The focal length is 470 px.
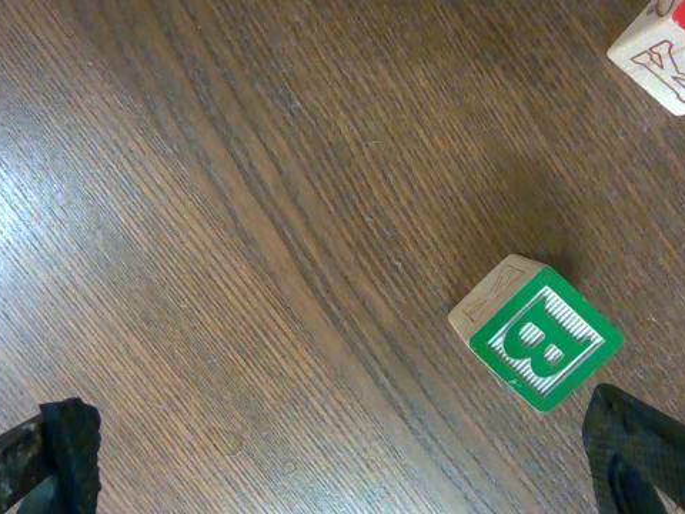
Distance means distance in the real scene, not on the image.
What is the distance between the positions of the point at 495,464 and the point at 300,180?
0.468ft

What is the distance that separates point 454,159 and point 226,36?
0.100 meters

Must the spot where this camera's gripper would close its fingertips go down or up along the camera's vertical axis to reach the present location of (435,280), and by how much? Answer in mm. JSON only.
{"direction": "up", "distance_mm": 25}

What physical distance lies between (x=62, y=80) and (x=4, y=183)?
4.9cm

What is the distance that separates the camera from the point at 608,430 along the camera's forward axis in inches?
3.01

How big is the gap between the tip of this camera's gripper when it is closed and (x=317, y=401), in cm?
10.3

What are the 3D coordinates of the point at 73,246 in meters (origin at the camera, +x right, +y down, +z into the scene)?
(-0.113, -0.005, 0.190)

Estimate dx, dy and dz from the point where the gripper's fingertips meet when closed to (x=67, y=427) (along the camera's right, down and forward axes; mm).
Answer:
(-45, -4, -15)

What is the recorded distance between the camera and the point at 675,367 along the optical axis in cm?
18.7

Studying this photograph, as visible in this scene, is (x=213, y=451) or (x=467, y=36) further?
(x=213, y=451)

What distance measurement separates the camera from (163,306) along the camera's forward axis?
0.192 m

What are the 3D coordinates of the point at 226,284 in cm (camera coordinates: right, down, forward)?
(-4.8, 1.1, 18.9)

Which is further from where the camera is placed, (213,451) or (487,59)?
(213,451)

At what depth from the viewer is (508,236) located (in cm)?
18.2

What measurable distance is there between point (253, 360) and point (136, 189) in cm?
8.5

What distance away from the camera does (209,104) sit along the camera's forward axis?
0.180 metres

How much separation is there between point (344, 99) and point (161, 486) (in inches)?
7.22

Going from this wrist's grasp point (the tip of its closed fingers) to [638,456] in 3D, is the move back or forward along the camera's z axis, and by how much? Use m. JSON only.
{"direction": "back", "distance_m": 0.026}

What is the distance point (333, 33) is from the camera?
6.88 inches

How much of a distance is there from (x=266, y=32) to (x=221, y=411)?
15.5 centimetres

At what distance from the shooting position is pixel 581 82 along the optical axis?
174 mm

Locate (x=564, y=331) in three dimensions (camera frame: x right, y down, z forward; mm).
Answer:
(75, 25, 158)

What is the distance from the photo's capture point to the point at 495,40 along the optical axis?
173 millimetres

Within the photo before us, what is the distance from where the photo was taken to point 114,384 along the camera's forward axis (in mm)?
197
